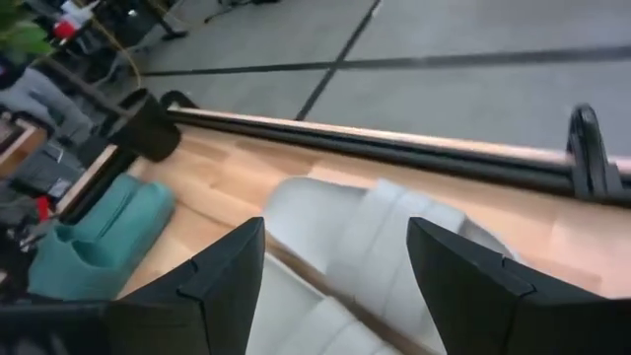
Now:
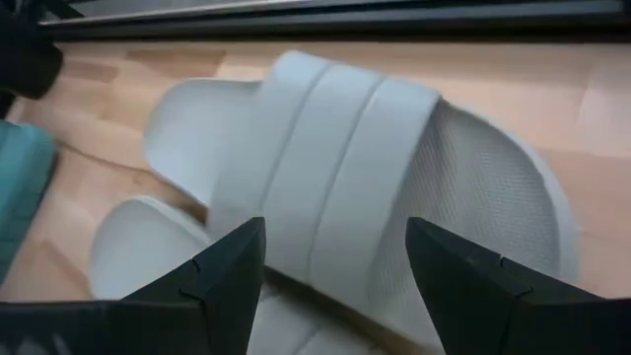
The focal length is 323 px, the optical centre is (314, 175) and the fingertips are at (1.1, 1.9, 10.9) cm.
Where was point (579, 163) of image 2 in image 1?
[547, 266]
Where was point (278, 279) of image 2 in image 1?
[365, 317]
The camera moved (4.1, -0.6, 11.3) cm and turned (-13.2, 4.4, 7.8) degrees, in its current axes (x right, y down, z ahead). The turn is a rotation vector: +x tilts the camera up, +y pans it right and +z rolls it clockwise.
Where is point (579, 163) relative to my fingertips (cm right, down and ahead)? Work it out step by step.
In image 1: (547, 266)
Lens distortion: small
With the camera's turn undone = (547, 266) rotated by (13.2, -4.4, -7.8) degrees = (510, 159)
Shift in x = 510 - 579 = -69 px
Pixels from centre = 510 - 314 = 196 px
Depth = (focal length * move right - pixels from centre * move ahead) / shift = (323 * 4.1 - 196 * 11.3) / (-69) = (1324.3 - 2214.8) / (-69) = -890.5 / (-69) = 12.9 cm
Right of the camera ~ 10.8 cm
Down from the camera ~ -0.5 cm
Offset = (right, down, depth) - fingertips = (10.8, -0.5, 12.9) - (1.1, 1.9, 10.9) = (9.7, -2.4, 2.0) cm
Would the fingertips close on that exact spot? no
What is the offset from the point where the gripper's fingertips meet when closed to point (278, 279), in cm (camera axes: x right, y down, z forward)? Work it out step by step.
In image 1: (365, 317)
Lens distortion: small
With the camera's turn undone = (365, 317) rotated by (13.2, -4.4, -7.8) degrees = (350, 228)
Shift in x = 350 - 278 = 72 px
Pixels from centre = 350 - 314 = 36 px
Depth = (focal length * move right - pixels from centre * move ahead) / shift = (323 * 4.1 - 36 * 11.3) / 72 = (1324.3 - 406.8) / 72 = 917.5 / 72 = 12.7 cm
Right of the camera = (x - centre x) * depth / focal length = (278 - 314) * 12.7 / 323 = -1.4 cm
Down from the camera = (y - centre y) * depth / focal length = (279 - 175) * 12.7 / 323 = 4.1 cm
Offset = (right, down, depth) - fingertips = (-1.4, 4.1, 12.7) - (1.1, 1.9, 10.9) = (-2.5, 2.2, 1.8) cm
Would the fingertips close on that exact spot? no
